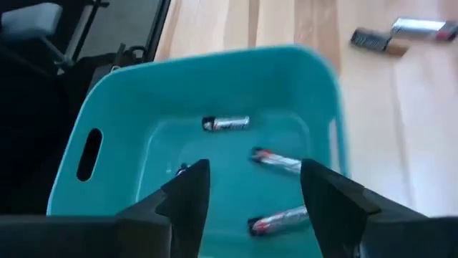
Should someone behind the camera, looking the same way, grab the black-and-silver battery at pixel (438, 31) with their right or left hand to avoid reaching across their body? right
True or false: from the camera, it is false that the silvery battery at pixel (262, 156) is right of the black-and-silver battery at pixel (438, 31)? true
